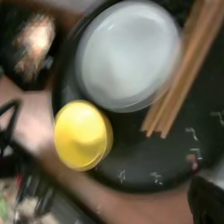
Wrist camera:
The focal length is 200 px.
(1) If I wanted my jaws lined up with the bowl seen at x=82, y=133, how far would I slide sideways?
Options: 22 millimeters to the right | 22 millimeters to the left
Solution: 22 millimeters to the left
